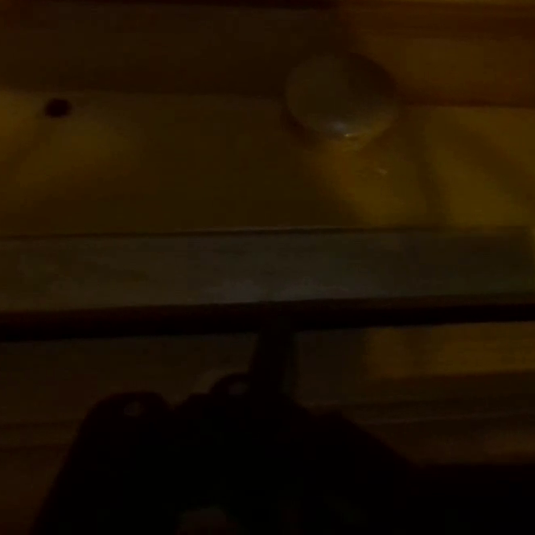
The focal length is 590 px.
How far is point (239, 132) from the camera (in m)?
0.232
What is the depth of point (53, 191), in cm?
21.2
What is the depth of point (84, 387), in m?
0.193
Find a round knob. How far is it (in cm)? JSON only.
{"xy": [341, 99], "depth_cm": 23.1}
